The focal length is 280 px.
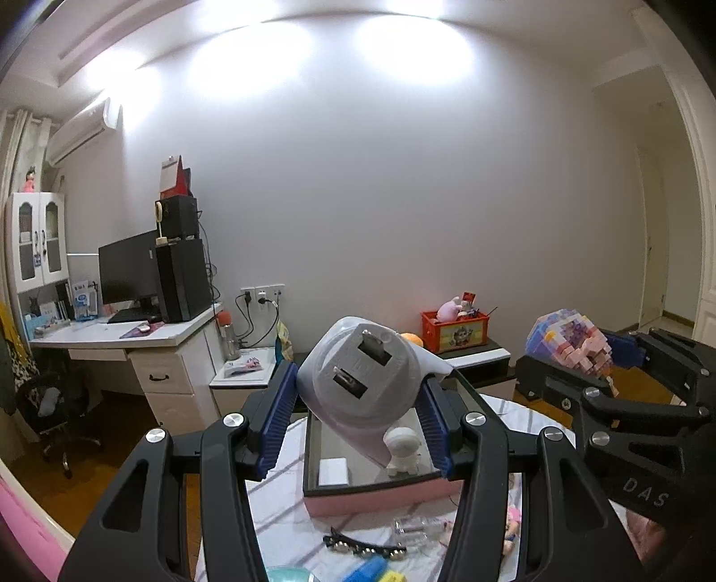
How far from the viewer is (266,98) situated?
1.20 metres

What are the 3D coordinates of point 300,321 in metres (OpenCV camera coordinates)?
(-0.275, 0.145, 1.471)

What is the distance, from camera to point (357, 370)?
79mm

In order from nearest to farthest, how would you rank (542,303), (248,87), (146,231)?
(248,87)
(146,231)
(542,303)

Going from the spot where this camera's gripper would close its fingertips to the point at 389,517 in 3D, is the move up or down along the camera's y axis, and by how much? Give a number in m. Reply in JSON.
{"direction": "down", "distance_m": 0.235}

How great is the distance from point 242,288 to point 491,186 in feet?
5.06

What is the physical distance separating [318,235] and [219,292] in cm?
62.9

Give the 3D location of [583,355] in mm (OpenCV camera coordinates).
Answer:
(112, 29, 95)

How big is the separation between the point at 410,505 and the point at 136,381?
213.7 centimetres

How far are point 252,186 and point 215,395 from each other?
105.3 cm

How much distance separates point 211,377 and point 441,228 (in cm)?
140.2

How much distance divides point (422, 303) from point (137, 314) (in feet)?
5.31

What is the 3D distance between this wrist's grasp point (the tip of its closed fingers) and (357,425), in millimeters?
51

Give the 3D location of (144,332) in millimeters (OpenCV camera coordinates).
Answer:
(-906, 167, 953)

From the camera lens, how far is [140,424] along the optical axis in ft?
4.28

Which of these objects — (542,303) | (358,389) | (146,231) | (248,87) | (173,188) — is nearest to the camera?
(358,389)

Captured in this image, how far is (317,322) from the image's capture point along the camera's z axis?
58.16 inches

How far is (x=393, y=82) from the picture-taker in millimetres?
1230

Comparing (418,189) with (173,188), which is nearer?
(173,188)

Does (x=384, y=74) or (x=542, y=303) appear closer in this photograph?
(x=384, y=74)

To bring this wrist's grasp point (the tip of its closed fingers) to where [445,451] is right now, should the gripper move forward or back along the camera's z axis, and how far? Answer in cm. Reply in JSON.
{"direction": "back", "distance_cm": 6.2}

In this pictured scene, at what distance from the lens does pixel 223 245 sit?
1.35 meters

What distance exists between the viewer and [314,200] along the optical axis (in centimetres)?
134.3

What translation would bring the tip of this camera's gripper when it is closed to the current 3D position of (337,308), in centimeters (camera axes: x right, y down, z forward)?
(-7.5, 3.7, 133.9)

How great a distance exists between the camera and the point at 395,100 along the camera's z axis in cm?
125.7

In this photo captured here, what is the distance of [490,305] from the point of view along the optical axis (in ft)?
5.06
